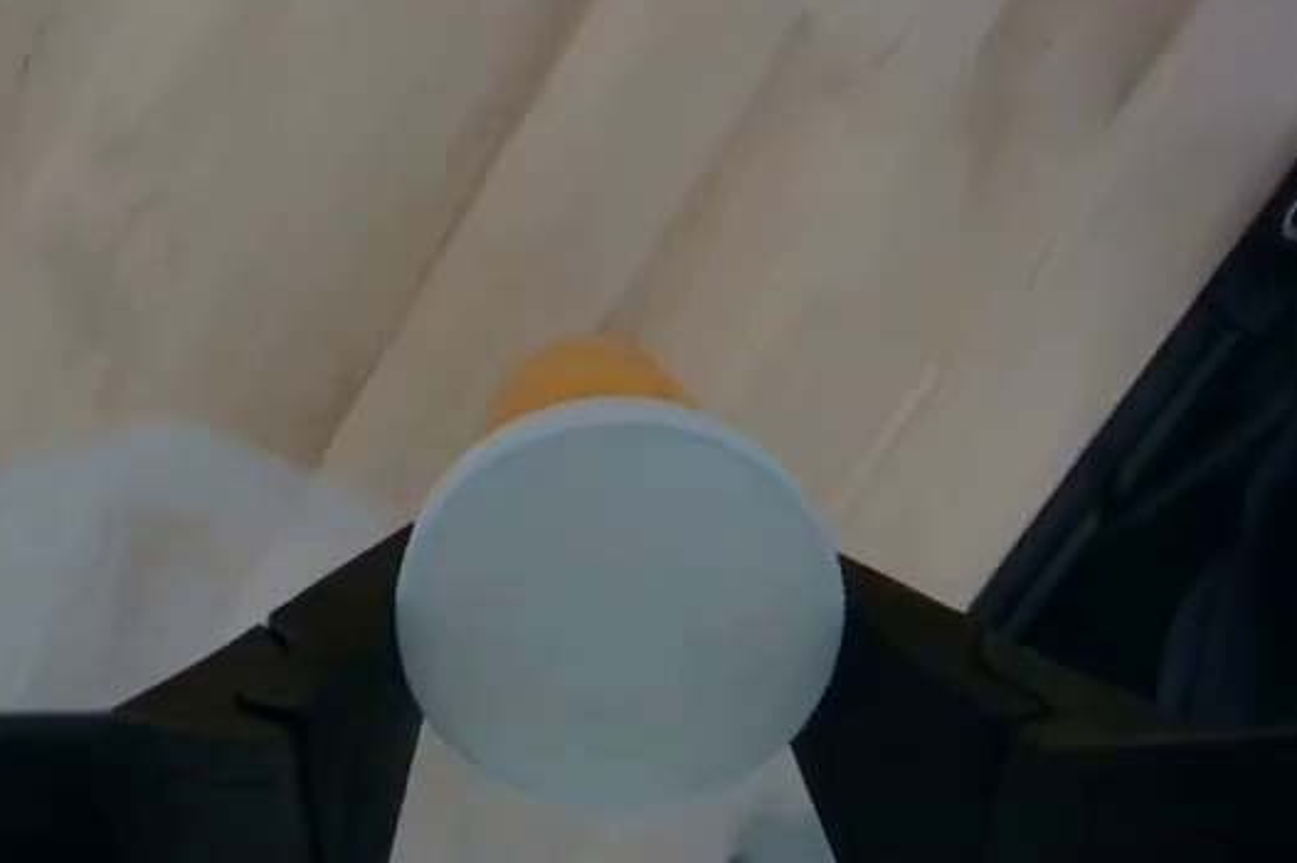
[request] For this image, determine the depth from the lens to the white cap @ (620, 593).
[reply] Approx. 0.078 m.
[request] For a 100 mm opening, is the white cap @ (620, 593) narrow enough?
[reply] Yep.
